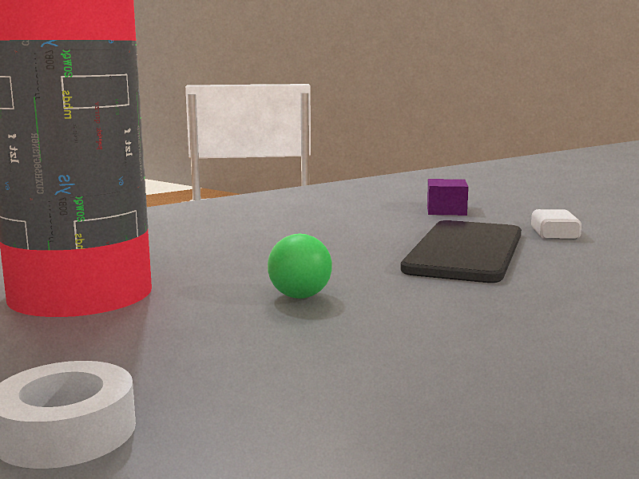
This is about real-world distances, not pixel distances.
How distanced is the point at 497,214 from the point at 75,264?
40.8cm

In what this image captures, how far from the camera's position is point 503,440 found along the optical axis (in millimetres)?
293

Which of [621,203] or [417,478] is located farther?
[621,203]

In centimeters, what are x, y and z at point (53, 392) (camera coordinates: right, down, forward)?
(-11.1, 6.4, 31.2)

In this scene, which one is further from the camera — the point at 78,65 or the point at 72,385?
the point at 78,65

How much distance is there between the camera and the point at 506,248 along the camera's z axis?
0.543m

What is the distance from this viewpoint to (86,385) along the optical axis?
1.026ft

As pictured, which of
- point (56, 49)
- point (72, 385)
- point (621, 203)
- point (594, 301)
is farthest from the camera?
point (621, 203)

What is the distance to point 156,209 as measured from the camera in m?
0.723

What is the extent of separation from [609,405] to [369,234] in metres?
0.320

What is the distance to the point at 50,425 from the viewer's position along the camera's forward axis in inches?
10.66

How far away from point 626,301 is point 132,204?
30.4cm

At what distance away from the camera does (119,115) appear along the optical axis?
0.425m

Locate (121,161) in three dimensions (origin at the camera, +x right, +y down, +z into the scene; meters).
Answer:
(-0.114, -0.045, 0.431)

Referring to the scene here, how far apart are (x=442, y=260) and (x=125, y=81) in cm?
23.8

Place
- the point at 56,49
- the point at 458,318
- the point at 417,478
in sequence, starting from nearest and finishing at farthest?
the point at 417,478
the point at 56,49
the point at 458,318

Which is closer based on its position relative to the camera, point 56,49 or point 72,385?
point 72,385

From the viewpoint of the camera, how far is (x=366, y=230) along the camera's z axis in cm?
63.5

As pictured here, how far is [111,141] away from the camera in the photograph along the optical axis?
1.386 ft

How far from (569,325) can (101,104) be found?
28.8cm

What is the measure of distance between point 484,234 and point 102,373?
357mm

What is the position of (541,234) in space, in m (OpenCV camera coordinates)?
(0.178, -0.004, 0.599)

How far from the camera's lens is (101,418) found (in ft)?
0.918
